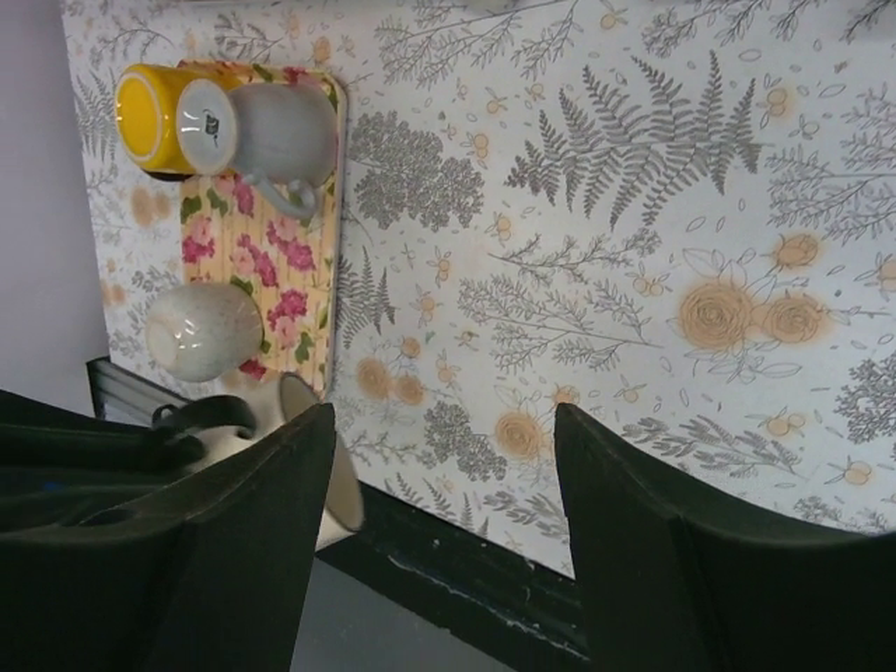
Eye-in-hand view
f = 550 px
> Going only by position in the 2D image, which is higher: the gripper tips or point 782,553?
The gripper tips
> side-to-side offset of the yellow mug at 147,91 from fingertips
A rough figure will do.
Left: 0.24 metres
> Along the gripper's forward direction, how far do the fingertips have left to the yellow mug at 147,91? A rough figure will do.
Around 0.34 metres
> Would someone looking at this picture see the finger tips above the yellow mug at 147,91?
No
